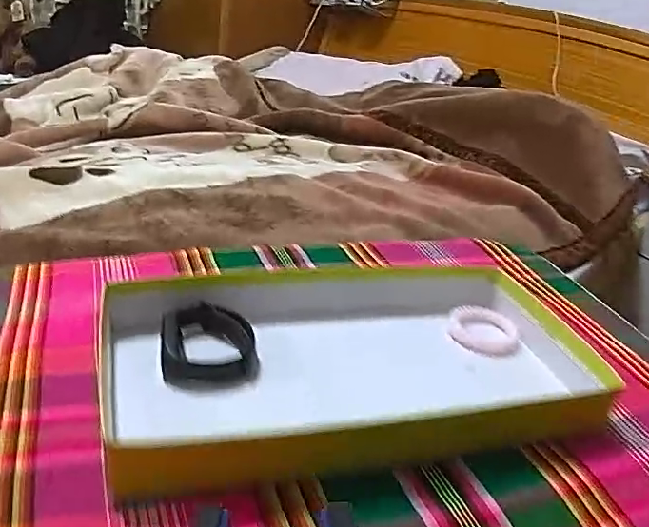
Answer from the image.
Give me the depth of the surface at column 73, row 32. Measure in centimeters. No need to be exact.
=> 220 cm.
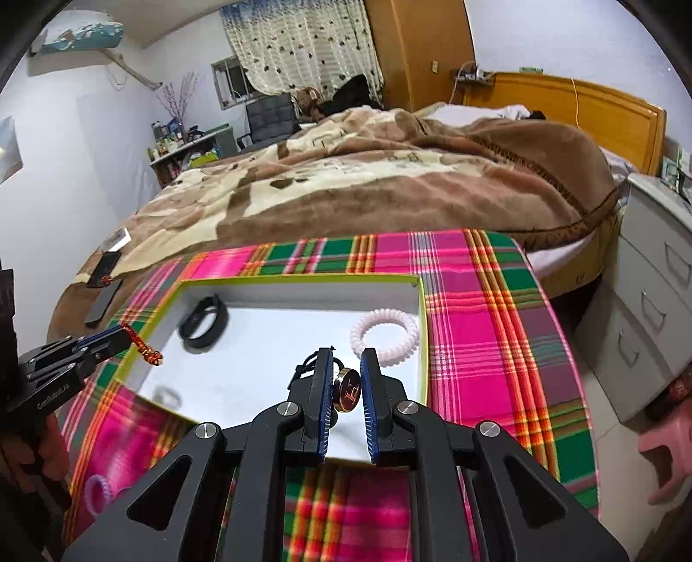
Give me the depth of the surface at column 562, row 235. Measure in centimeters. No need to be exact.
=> 41 cm.
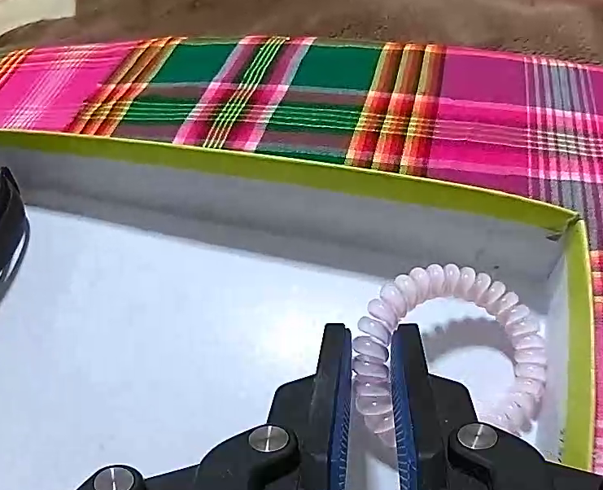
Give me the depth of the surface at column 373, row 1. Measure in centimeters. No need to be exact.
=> 39 cm.
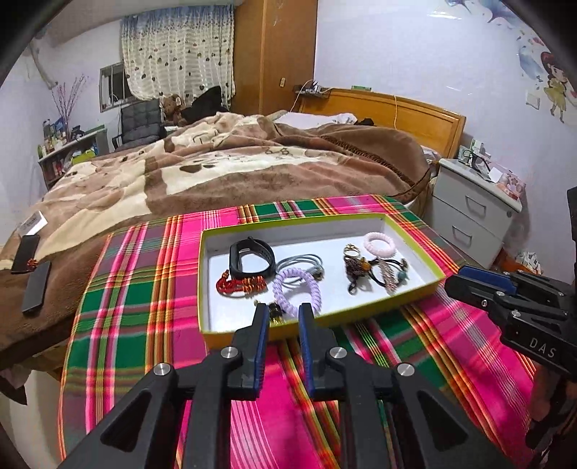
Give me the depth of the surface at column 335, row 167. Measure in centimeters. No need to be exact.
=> 77 cm.
